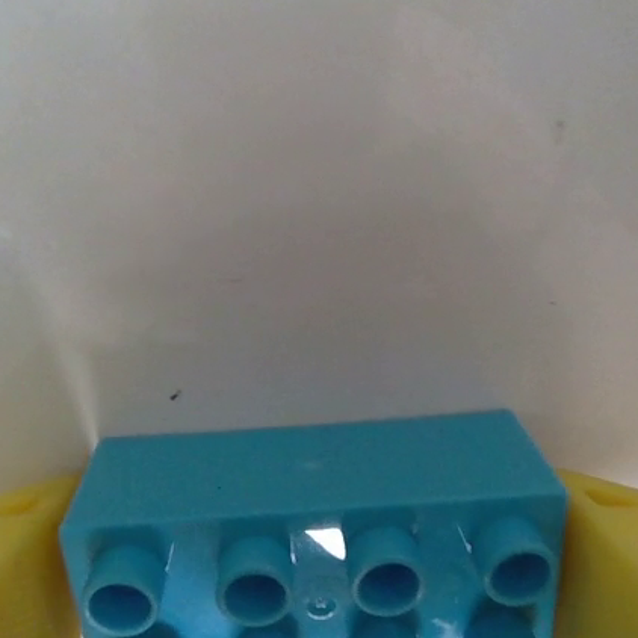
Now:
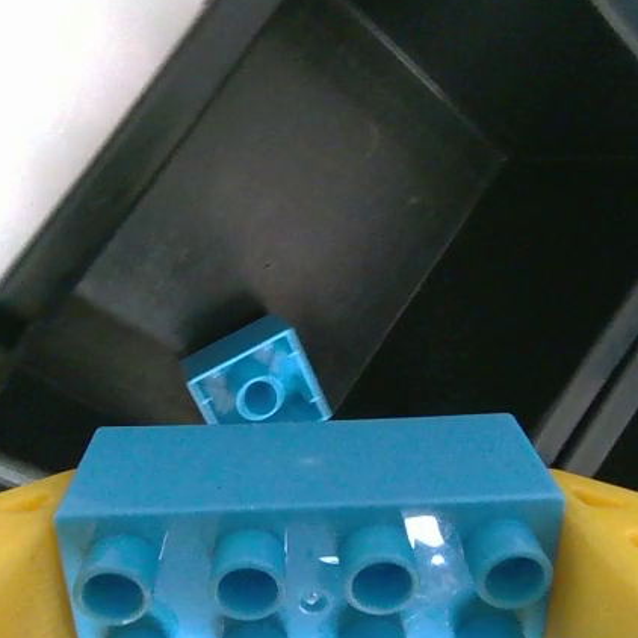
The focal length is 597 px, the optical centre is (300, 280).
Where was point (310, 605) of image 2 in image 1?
moved
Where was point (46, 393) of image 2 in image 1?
out of view
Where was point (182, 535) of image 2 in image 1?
moved
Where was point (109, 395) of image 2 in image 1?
out of view
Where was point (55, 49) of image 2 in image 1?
out of view
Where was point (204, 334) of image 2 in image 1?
out of view
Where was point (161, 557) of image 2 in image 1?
moved
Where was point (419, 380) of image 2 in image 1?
out of view
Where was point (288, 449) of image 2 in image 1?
moved
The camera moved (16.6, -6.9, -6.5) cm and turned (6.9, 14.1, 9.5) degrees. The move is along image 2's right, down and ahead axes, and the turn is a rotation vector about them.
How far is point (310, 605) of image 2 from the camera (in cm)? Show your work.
Same point in image 1: it moved, so can't triangulate
Depth ≈ 7.7 cm
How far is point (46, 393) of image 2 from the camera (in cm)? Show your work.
Same point in image 1: out of view, so can't triangulate
Depth ≈ 16.6 cm
